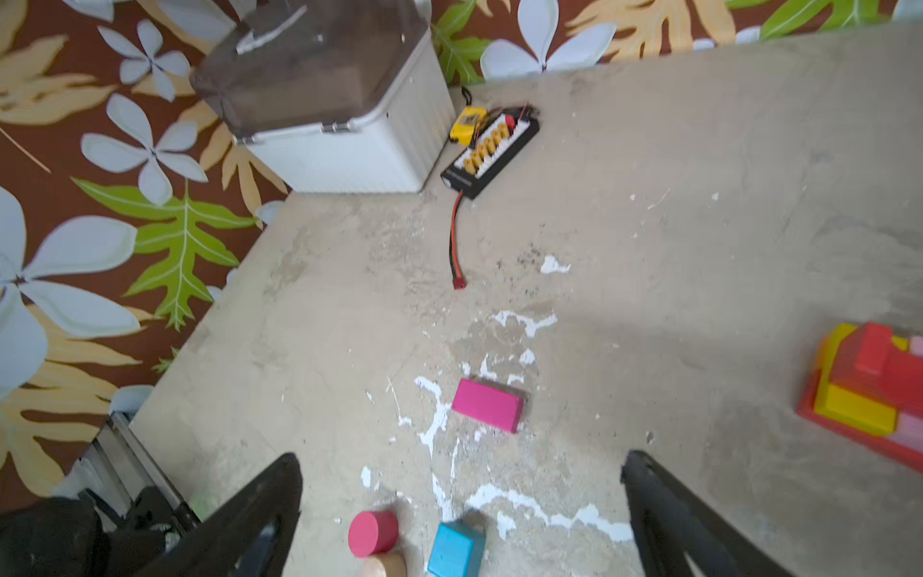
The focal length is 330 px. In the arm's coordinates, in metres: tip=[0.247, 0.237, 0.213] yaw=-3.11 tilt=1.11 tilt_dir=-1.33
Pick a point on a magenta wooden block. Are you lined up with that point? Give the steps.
Magenta wooden block: pixel (495, 407)
Where the gripper would land if it went straight down: (559, 504)
Error right in the picture ≈ -0.041 m
Error up in the picture ≈ 0.068 m
Picture right, in the arm's axes = (cos(yaw), sin(yaw)) = (cos(-3.11), sin(-3.11)) = (-1.000, -0.032)
Picture up, in the arm's axes = (-sin(yaw), cos(yaw)) = (0.032, -1.000)
Move = error right × picture right + error up × picture up = -0.041 × (-1.000, -0.032) + 0.068 × (0.032, -1.000) = (0.043, -0.067) m
Target = tip + move = (0.247, 0.237) + (0.043, -0.067) = (0.290, 0.170) m
Distance to move = √(0.043² + (-0.067)²) = 0.080 m
Lined up (within 0.02 m)? 0.080 ≥ 0.02, so no
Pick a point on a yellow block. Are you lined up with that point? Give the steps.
Yellow block: pixel (841, 405)
Where the gripper would land if it went straight down: (559, 504)
Error right in the picture ≈ 0.177 m
Error up in the picture ≈ 0.042 m
Picture right, in the arm's axes = (cos(yaw), sin(yaw)) = (cos(-3.11), sin(-3.11)) = (-1.000, -0.032)
Picture up, in the arm's axes = (-sin(yaw), cos(yaw)) = (0.032, -1.000)
Move = error right × picture right + error up × picture up = 0.177 × (-1.000, -0.032) + 0.042 × (0.032, -1.000) = (-0.176, -0.048) m
Target = tip + move = (0.247, 0.237) + (-0.176, -0.048) = (0.071, 0.189) m
Distance to move = √((-0.176)² + (-0.048)²) = 0.182 m
Lined up (within 0.02 m)? 0.182 ≥ 0.02, so no
